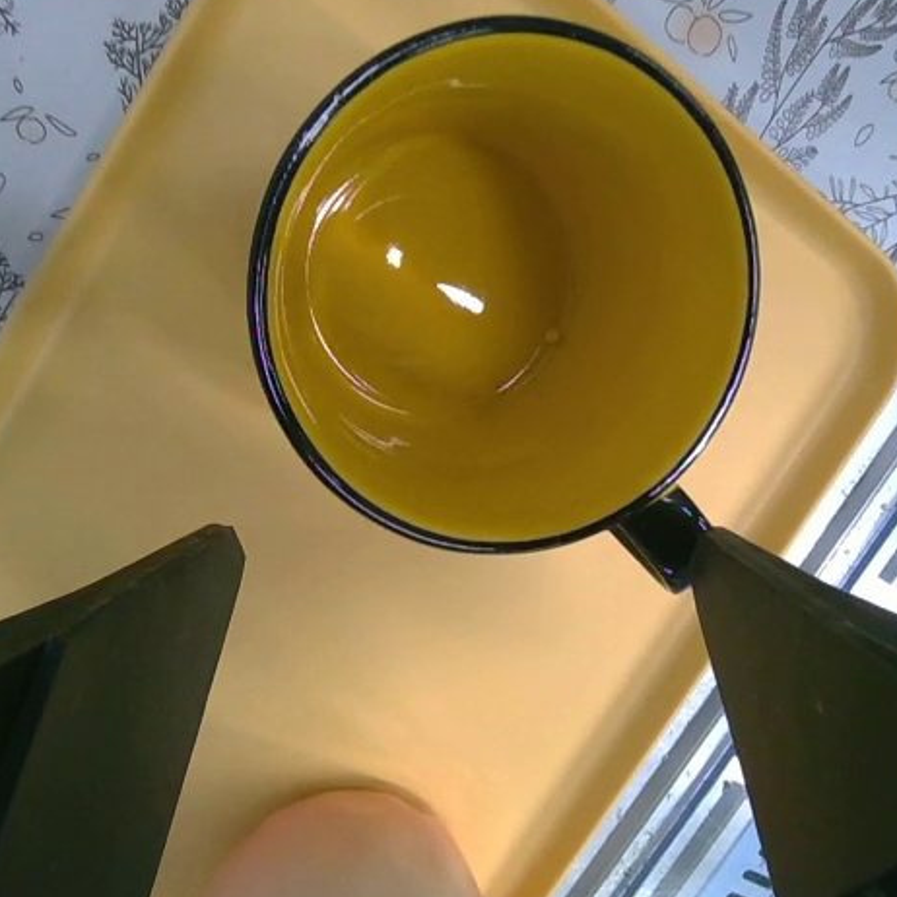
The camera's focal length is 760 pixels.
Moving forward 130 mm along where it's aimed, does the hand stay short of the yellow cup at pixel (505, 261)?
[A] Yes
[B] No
B
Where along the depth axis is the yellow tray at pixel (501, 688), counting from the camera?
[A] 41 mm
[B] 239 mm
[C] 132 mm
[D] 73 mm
B
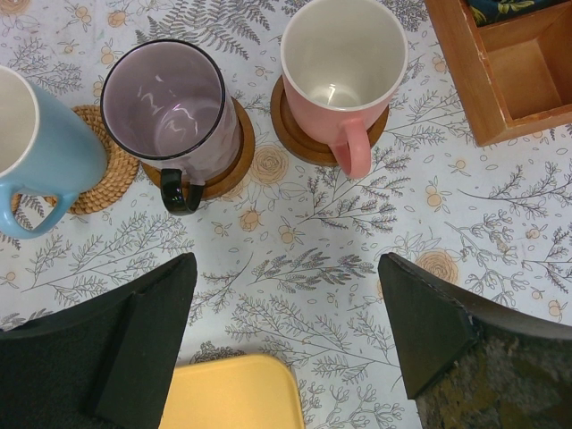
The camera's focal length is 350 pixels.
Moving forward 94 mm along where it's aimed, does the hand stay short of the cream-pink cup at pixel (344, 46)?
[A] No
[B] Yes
B
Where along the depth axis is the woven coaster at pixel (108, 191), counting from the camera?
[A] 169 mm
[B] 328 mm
B
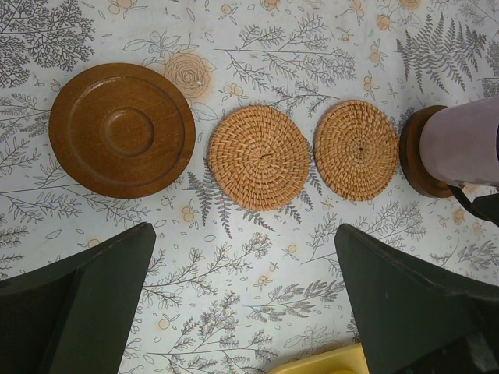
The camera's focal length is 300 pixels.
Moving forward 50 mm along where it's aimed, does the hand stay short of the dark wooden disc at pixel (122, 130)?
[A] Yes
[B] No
A
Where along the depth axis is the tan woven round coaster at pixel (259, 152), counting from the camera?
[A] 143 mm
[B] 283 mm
B
